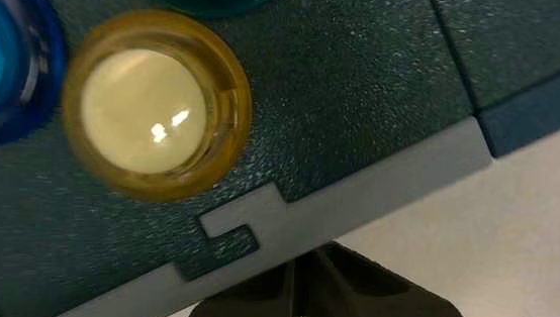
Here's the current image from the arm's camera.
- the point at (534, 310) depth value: 183 millimeters
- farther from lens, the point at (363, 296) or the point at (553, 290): the point at (553, 290)
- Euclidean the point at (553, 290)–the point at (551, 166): 53 millimeters
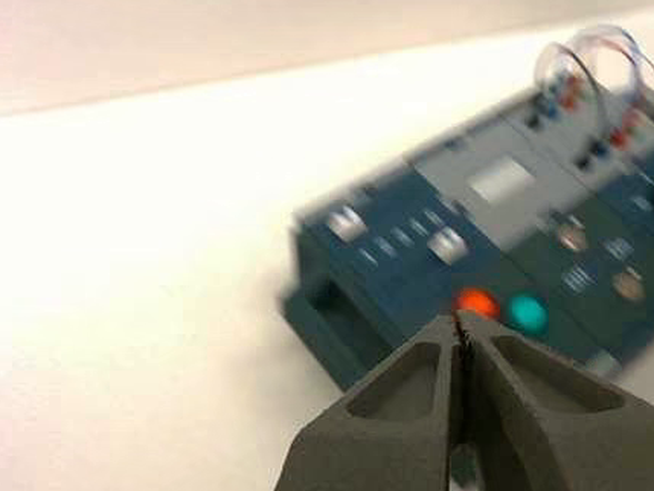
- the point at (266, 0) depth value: 644 millimeters
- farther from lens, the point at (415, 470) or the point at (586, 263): the point at (586, 263)
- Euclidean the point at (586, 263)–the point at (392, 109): 293 millimeters
